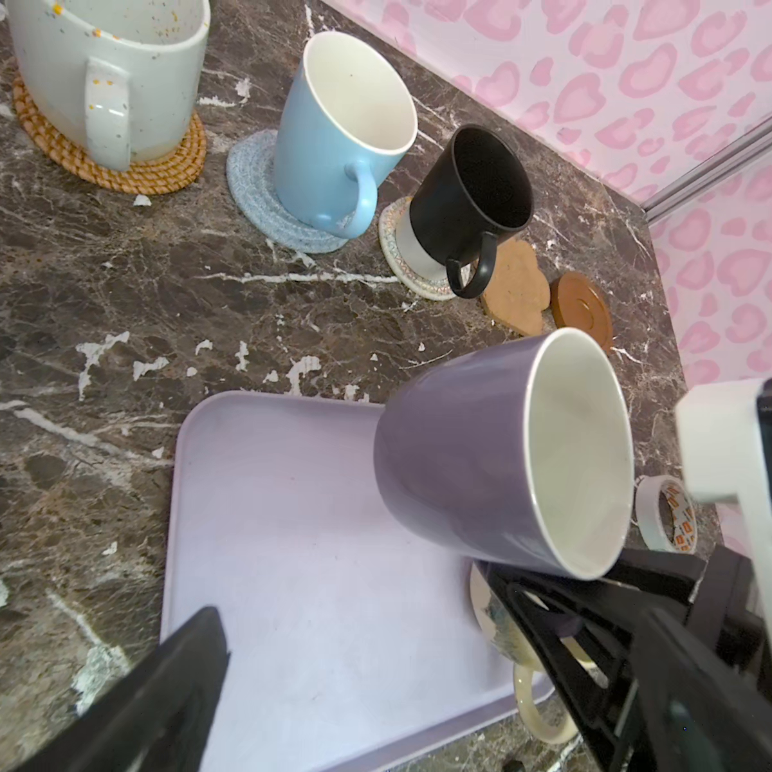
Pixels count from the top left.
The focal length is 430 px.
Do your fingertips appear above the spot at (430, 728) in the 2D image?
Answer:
yes
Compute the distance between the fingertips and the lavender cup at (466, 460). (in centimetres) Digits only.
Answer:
6.7
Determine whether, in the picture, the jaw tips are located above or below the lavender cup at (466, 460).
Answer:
below
